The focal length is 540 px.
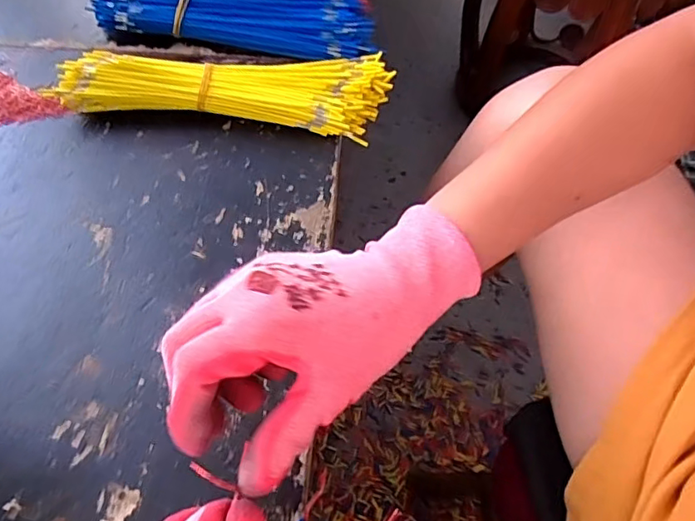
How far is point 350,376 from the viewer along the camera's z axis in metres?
0.241

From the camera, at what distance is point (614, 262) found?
1.377 feet

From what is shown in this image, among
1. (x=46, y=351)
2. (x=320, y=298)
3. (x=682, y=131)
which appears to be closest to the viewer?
(x=320, y=298)

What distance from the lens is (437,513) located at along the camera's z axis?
0.802 meters

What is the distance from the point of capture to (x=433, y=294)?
0.255 metres

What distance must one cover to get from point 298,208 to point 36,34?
0.323m

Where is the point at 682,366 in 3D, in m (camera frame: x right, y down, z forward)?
(0.232, 0.075, 0.406)

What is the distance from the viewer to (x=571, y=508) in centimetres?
43.4

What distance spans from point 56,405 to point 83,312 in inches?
2.43

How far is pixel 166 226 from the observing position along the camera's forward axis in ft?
1.246

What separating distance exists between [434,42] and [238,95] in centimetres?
102.2

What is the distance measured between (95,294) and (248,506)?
0.192 m

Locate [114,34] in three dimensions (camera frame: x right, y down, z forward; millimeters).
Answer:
(-211, -204, 472)

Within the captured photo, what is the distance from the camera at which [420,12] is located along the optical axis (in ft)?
4.392

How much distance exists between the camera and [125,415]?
312 millimetres

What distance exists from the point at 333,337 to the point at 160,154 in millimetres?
257

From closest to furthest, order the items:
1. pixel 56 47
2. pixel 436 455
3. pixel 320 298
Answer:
pixel 320 298
pixel 56 47
pixel 436 455

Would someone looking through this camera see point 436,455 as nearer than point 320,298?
No

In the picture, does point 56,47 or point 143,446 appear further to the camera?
point 56,47

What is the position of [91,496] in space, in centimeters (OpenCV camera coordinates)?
(-14.2, 13.1, 28.7)

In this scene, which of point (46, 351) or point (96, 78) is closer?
point (46, 351)

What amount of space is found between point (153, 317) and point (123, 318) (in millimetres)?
21

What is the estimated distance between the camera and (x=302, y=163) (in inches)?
16.20
